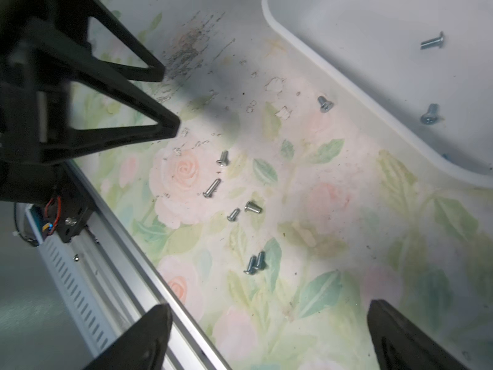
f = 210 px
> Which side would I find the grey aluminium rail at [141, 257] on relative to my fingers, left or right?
Left.
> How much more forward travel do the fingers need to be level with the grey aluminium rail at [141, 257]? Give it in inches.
Approximately 5.6 inches.
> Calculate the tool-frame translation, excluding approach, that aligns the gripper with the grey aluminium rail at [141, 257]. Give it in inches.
Left by 6.2 inches / down by 4.2 inches.
